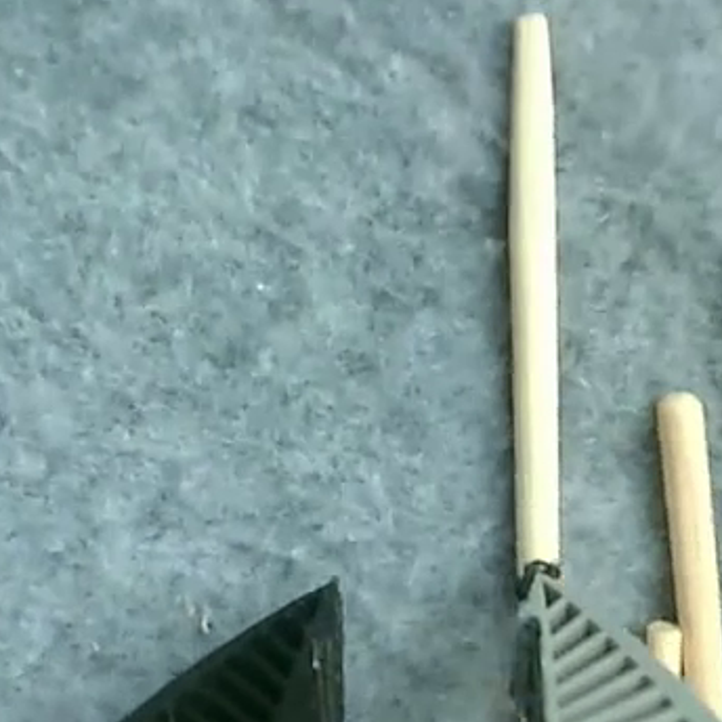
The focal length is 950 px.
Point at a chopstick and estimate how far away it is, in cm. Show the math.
Pixel: (532, 286)
Opposite edges: (529, 15), (537, 561)
Apparent size = √((537 − 529)² + (561 − 15)²) = 546 px
True size ≈ 6.6 cm
Depth = focal length × true size ÷ apparent size = 950 × 6.6 ÷ 546 = 11.5 cm
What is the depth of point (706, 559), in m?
0.126
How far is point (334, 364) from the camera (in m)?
0.121
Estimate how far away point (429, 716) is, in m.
0.133
